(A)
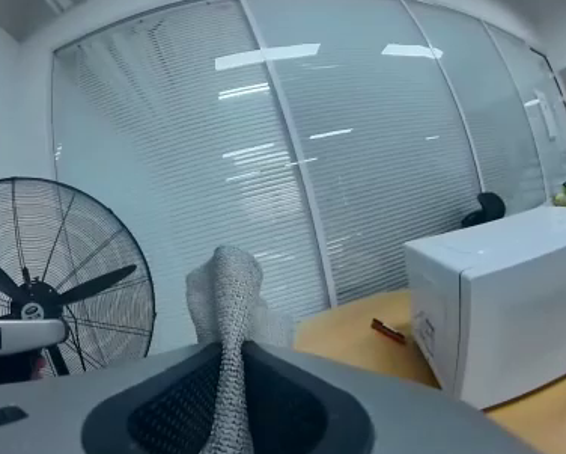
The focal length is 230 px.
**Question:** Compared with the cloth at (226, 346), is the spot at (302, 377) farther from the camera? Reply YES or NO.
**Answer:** NO

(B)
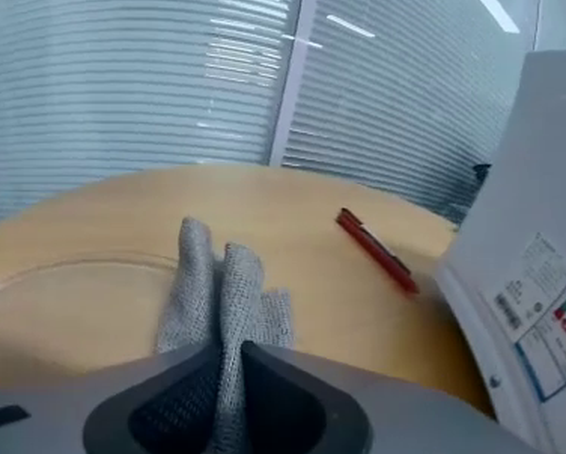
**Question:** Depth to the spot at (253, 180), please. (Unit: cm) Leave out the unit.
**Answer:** 38.1

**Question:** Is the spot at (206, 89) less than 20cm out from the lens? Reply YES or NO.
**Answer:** NO

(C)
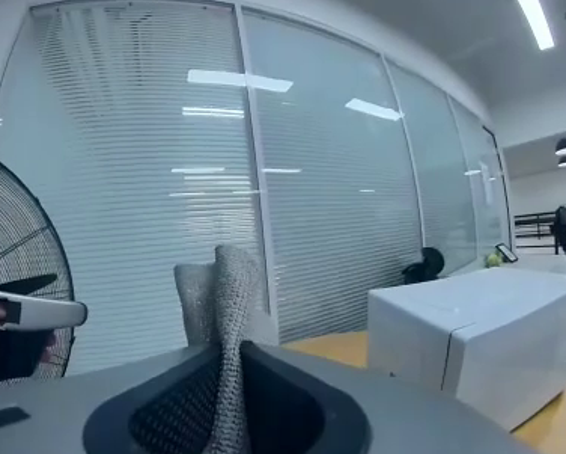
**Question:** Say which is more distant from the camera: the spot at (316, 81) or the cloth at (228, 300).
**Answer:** spot at (316, 81)

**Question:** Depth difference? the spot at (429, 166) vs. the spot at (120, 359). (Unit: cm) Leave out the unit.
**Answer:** 90.8

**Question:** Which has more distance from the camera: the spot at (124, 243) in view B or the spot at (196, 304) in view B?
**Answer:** spot at (124, 243) in view B

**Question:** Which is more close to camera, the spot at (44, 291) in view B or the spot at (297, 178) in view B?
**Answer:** spot at (44, 291) in view B

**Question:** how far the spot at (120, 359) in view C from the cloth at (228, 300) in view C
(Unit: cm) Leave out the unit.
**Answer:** 84.4

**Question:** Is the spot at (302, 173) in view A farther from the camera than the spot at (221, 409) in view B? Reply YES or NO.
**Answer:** YES

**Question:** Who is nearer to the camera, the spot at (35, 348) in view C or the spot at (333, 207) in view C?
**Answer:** spot at (35, 348) in view C

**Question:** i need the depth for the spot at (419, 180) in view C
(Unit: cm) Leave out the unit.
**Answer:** 141.4

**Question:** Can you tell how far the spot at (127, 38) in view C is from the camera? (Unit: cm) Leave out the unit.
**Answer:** 66.1

